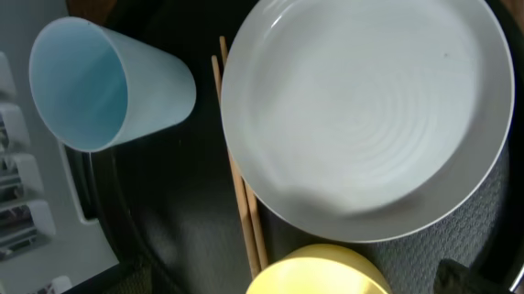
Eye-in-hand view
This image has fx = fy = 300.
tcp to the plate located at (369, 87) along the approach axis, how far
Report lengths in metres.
about 0.138 m
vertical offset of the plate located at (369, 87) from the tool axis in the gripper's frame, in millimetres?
up by 34 mm
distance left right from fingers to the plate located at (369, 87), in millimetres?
right by 54 mm
